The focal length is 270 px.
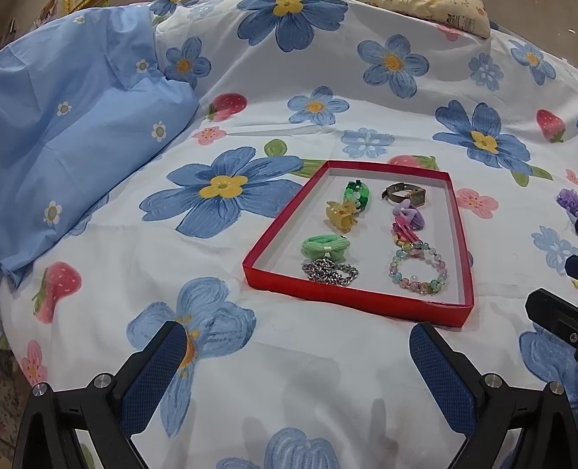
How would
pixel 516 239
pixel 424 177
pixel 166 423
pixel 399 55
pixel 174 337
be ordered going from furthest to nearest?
pixel 399 55
pixel 424 177
pixel 516 239
pixel 166 423
pixel 174 337

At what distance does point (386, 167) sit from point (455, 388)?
408 millimetres

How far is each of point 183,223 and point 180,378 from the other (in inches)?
10.01

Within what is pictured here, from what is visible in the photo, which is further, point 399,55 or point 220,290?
point 399,55

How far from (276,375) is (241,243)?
188mm

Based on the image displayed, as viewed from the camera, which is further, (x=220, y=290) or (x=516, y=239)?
(x=516, y=239)

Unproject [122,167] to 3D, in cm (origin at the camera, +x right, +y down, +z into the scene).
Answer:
(-35.6, -14.6, 47.6)

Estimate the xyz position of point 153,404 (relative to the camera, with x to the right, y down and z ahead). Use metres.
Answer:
(-0.047, 0.057, 0.069)

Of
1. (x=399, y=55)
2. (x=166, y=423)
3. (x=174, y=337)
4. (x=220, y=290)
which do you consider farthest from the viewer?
(x=399, y=55)

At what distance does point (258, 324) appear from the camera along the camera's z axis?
6.81 inches

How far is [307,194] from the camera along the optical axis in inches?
15.10

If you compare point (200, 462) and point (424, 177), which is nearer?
point (200, 462)

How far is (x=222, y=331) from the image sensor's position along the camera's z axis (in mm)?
167

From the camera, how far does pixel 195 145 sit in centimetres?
57.1

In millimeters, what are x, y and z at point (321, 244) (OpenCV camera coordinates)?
(34, 11, 280)

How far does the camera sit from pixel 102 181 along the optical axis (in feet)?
1.430

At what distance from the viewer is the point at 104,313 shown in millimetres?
227

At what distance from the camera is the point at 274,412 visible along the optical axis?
12.4 cm

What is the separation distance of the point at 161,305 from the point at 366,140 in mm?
492

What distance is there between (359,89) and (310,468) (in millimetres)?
686

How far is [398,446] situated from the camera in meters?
0.106

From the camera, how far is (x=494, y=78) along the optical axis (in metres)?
0.459

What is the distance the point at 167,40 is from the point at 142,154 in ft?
1.361
